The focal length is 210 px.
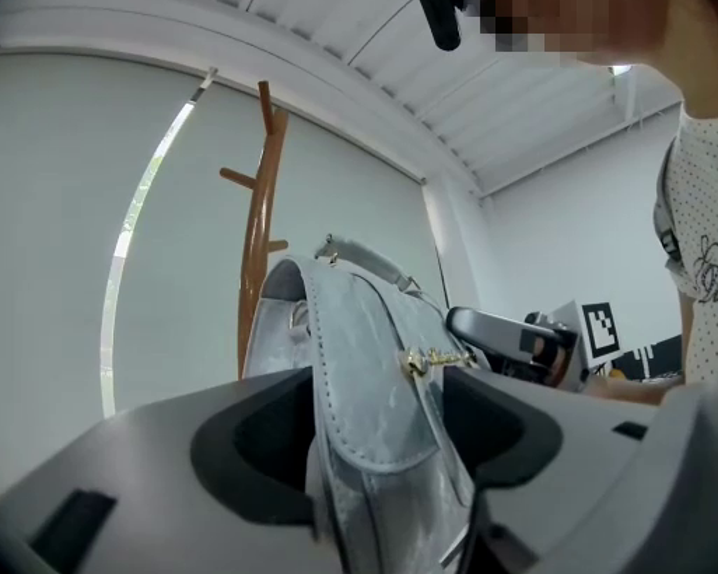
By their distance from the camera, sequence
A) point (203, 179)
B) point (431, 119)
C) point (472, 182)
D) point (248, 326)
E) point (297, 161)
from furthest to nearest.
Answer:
point (472, 182), point (431, 119), point (297, 161), point (203, 179), point (248, 326)

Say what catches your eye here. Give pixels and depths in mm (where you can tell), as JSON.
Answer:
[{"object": "bag", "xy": [375, 430]}, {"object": "rack", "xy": [259, 234], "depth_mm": 263}]

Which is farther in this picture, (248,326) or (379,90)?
(379,90)

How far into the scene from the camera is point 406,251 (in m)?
1.298

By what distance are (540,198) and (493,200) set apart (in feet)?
1.814

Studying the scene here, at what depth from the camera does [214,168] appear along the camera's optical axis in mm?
655

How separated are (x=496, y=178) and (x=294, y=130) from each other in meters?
2.224

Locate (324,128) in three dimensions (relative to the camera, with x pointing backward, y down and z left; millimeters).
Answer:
(-1078, -960, 231)

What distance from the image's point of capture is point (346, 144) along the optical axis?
3.886ft

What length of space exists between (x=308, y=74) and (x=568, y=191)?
2.578 m

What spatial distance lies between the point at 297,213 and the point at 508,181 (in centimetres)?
233.3

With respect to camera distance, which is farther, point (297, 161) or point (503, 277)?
point (503, 277)

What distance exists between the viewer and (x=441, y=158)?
62.22 inches

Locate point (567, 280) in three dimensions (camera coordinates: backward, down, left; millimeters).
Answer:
(-1518, -15, -2034)

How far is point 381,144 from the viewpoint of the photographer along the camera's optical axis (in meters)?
1.296

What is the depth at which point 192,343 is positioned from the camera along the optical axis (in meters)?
0.530

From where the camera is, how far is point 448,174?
170.4cm

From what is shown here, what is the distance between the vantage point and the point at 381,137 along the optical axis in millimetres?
1260
